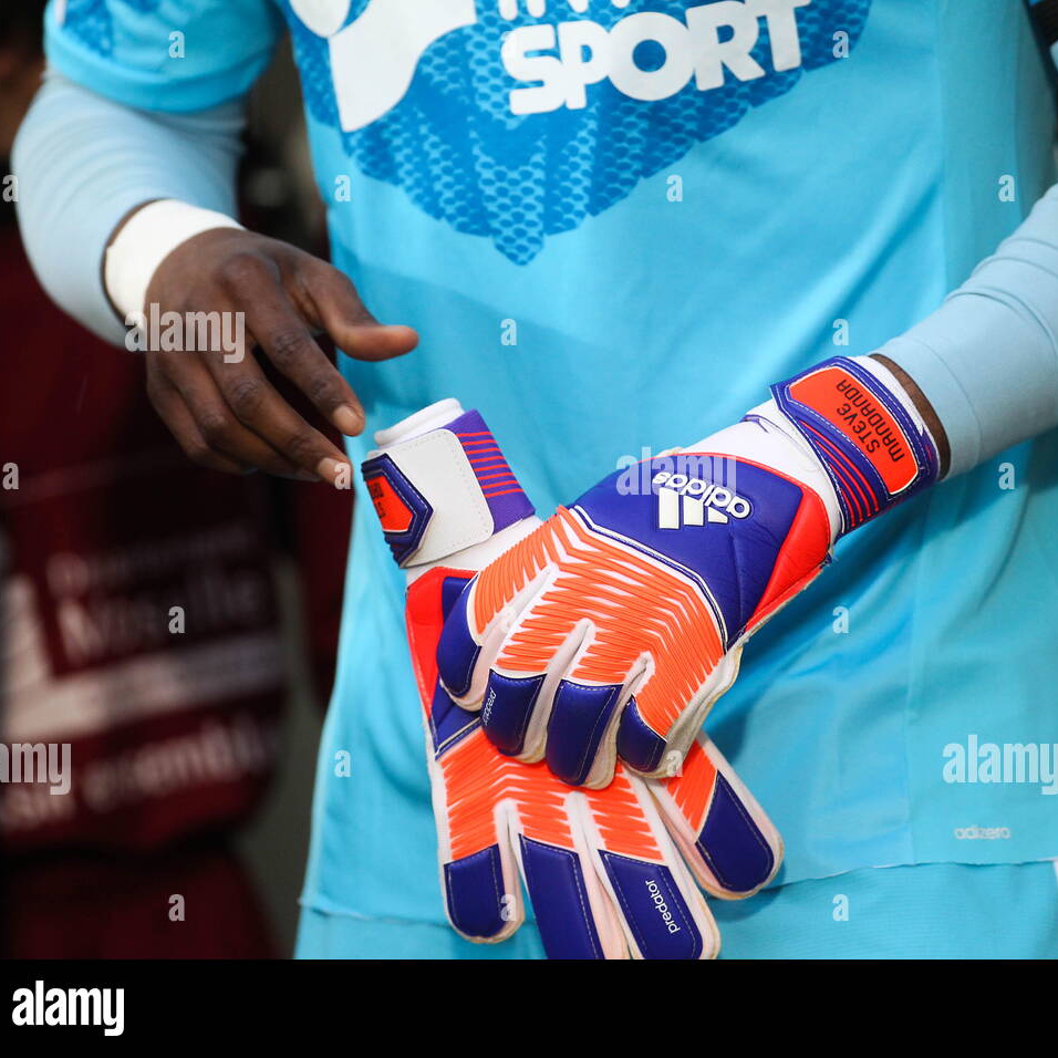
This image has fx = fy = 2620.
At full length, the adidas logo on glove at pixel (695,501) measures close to 4.1 cm.
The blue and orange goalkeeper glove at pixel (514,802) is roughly 12.4 cm across.
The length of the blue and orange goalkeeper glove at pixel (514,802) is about 26.3 cm.
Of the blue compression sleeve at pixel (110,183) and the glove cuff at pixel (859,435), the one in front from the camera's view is the glove cuff.
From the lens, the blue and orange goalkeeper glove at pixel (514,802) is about 116.0 cm away.
